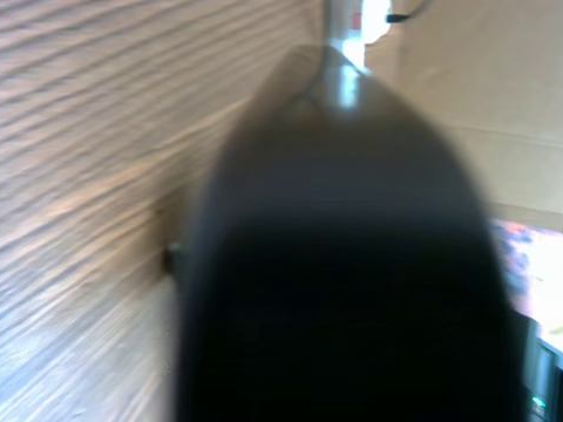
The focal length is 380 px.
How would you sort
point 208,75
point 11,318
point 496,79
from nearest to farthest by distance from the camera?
point 11,318 < point 208,75 < point 496,79

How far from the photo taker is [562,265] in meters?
0.886

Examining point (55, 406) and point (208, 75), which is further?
point (208, 75)

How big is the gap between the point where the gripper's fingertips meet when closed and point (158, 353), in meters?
0.246

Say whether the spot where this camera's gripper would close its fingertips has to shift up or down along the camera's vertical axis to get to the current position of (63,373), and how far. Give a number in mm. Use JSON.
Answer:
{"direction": "down", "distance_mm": 61}

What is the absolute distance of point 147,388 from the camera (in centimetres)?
30.2

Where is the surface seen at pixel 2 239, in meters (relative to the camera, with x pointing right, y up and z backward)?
(-0.128, -0.013, -0.185)

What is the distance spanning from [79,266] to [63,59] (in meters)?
0.110

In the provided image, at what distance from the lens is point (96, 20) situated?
0.653 feet

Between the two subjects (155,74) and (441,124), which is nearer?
(155,74)

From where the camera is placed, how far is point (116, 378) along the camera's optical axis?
0.886 feet

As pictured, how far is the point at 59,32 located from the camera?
0.607 ft

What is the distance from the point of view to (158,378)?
31.1 centimetres

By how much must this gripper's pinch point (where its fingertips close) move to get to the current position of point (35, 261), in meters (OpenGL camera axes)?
(-0.130, 0.008, -0.106)

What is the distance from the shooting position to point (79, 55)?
0.196 meters

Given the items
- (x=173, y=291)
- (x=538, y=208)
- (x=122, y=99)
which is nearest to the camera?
(x=122, y=99)

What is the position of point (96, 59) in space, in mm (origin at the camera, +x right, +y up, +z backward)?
(-95, 79, -204)

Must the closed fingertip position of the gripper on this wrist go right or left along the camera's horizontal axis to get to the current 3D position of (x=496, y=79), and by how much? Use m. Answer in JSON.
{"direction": "right", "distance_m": 0.434}

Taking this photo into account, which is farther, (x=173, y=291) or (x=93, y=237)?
(x=173, y=291)

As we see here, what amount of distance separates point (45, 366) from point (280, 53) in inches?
12.06

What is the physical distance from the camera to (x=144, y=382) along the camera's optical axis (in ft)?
0.976

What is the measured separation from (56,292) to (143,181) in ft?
0.264

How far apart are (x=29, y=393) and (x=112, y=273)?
2.89 inches

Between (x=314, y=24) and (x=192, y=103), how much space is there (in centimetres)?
21.3

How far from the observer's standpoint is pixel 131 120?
0.764ft

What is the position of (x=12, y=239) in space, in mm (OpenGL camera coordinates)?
(-126, -14, -189)

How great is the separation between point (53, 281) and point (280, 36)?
0.276 metres
